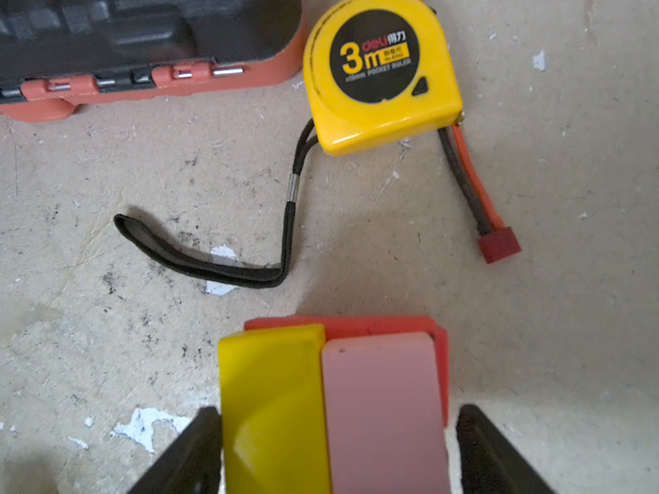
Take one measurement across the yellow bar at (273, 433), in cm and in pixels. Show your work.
Physical size ≈ 2.8 cm
Edge pixels: (222, 436), (326, 431)
Apparent size = √((326 - 222)² + (436 - 431)²) = 104 px
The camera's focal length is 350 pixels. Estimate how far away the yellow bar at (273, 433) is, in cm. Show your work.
Depth = focal length × physical size / apparent size = 350 × 2.8 / 104 = 9.4 cm
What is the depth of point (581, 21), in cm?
15.5
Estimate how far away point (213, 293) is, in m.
0.158
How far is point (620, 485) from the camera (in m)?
0.131
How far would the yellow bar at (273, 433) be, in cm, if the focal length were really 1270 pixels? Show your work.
Depth = focal length × physical size / apparent size = 1270 × 2.8 / 104 = 34.2 cm
